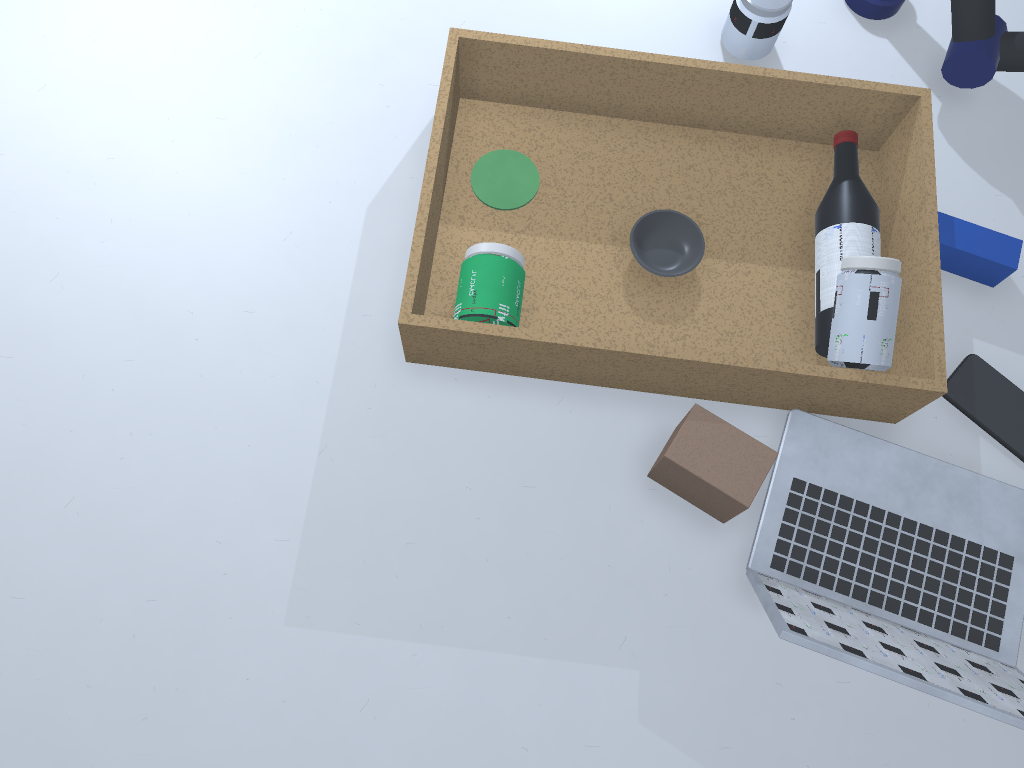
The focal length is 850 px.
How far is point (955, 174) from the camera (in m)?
1.161
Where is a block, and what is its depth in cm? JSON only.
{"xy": [976, 251], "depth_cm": 106.3}
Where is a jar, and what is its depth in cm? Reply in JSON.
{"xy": [491, 285], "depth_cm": 98.6}
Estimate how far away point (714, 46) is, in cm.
121.3
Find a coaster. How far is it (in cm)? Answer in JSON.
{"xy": [505, 179], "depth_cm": 111.9}
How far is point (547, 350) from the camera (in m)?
0.947
